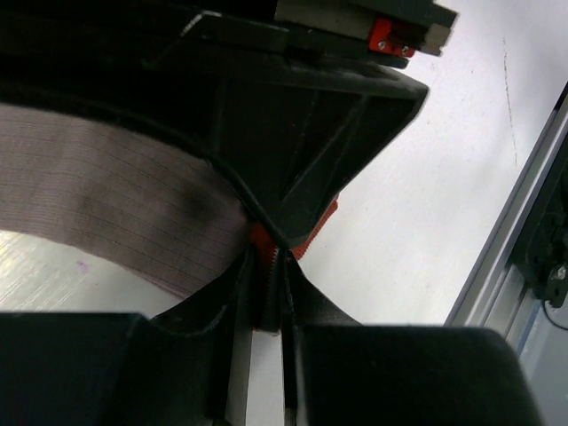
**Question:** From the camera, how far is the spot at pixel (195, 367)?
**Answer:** 43 mm

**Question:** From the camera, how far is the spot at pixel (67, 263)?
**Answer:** 127 mm

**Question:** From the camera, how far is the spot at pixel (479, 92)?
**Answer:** 253 mm

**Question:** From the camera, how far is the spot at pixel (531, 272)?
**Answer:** 260 mm

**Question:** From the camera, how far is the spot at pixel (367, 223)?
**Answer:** 197 mm

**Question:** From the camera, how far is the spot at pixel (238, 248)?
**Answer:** 159 mm

